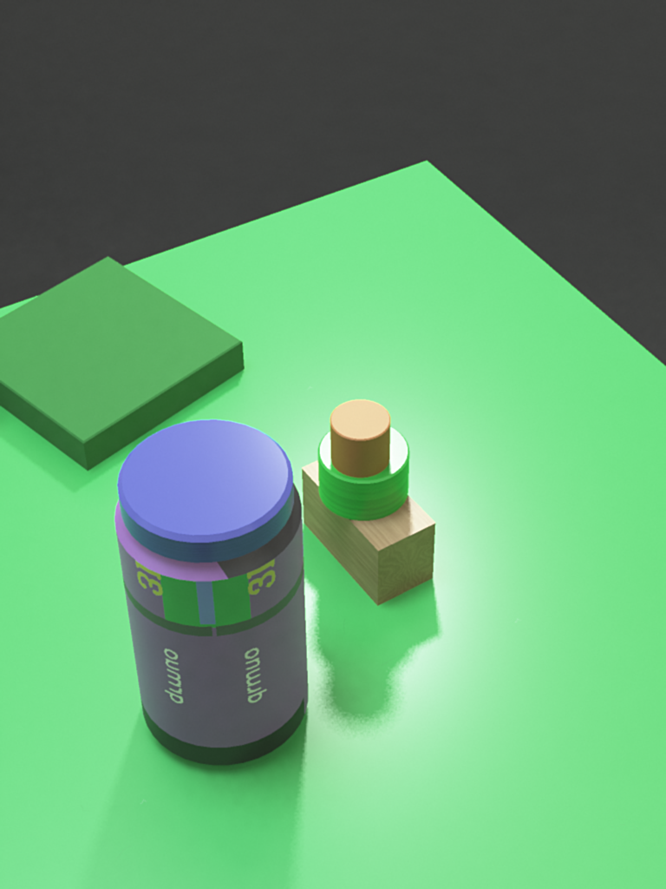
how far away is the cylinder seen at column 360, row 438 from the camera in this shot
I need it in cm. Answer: 71.5 cm
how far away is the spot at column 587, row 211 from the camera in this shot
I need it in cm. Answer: 236.0 cm
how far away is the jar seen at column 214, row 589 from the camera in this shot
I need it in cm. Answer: 61.2 cm
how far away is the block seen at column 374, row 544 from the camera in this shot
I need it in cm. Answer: 73.7 cm
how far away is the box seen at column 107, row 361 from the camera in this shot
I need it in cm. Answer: 86.1 cm
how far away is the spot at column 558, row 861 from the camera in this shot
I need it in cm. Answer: 65.8 cm
